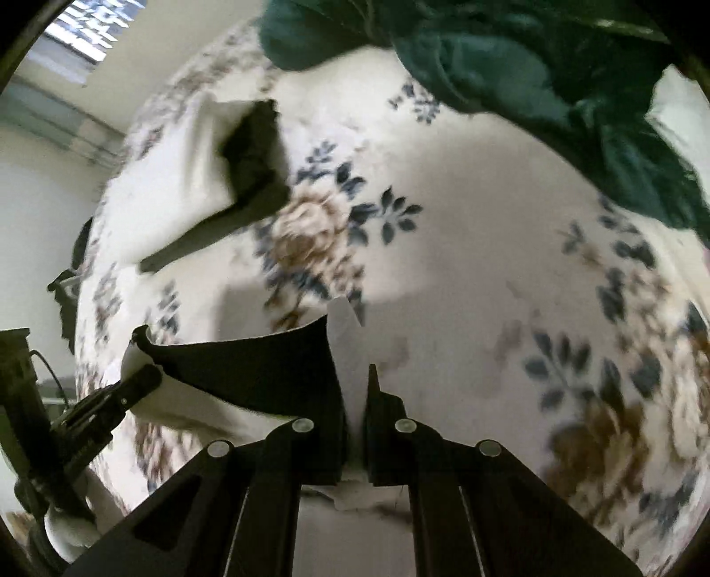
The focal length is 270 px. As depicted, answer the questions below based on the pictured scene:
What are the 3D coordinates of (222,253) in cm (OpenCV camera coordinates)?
(-15.9, -5.3, 31.0)

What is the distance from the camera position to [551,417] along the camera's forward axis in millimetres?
157

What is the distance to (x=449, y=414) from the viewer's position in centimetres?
18.8

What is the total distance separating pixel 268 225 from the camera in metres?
0.290

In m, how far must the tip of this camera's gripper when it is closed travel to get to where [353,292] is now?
0.115

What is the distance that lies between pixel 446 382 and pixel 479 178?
0.181m

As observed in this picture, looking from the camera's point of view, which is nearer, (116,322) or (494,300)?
(494,300)

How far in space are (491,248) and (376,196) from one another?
0.116m

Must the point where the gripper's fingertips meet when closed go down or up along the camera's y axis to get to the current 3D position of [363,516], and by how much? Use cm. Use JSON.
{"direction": "down", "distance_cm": 16.4}

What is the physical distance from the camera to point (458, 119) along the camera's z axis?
0.235 meters

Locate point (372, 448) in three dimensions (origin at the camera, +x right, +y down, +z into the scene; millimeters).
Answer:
(7, 47, 76)

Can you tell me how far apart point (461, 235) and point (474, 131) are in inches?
4.87

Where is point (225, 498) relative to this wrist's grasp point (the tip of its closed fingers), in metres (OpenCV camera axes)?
(-0.034, 0.016, -0.077)

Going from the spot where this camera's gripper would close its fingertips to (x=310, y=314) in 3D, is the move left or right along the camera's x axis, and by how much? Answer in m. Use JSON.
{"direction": "left", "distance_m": 0.038}

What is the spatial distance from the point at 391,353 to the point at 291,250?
141 mm

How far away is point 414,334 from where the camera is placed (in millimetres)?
211

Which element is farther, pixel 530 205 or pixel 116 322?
pixel 116 322

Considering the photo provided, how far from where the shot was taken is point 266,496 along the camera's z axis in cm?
5.1

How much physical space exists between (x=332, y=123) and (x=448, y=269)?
0.230m

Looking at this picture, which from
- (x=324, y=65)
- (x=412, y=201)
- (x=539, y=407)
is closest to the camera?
(x=539, y=407)

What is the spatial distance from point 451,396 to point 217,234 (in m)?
0.313

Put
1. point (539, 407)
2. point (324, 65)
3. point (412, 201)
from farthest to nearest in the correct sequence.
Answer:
point (324, 65), point (412, 201), point (539, 407)

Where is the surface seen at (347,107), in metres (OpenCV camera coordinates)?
(-0.006, -0.239, 0.289)

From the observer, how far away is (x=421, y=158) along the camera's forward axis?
24.1 centimetres

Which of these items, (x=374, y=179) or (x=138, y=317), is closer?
(x=374, y=179)

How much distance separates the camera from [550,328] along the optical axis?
0.173 m

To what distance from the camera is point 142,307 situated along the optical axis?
0.361m
